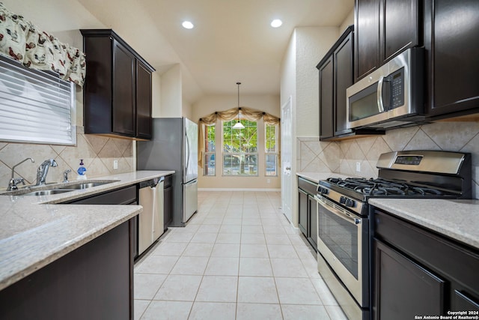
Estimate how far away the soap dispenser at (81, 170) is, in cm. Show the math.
Endpoints: (81, 159), (81, 179)
True size ≈ 21.7 cm
Size in the image = 179 − 159 = 20 px
Focal length ≈ 210 px
Distance from the camera = focal length × true size ÷ size in the image = 210 × 21.7 ÷ 20 = 227.8 cm
